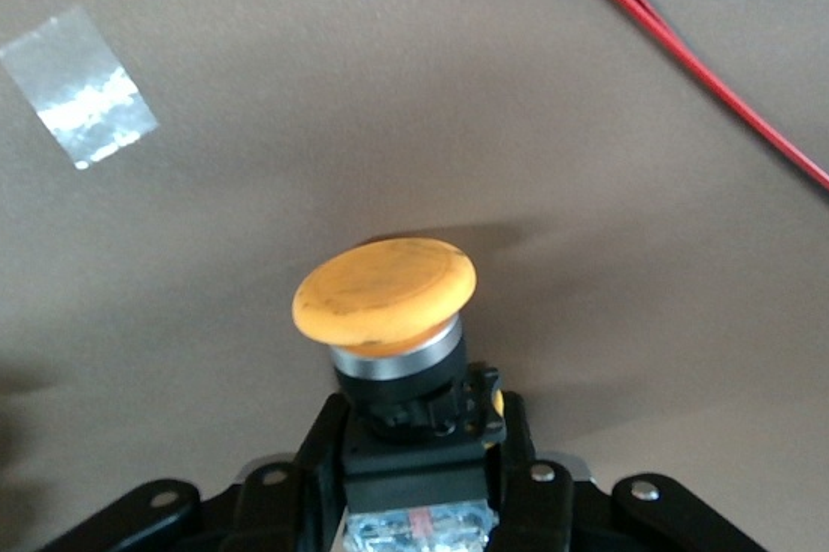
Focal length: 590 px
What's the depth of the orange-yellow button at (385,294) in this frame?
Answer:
114mm.
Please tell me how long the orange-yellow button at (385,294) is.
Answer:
36mm.
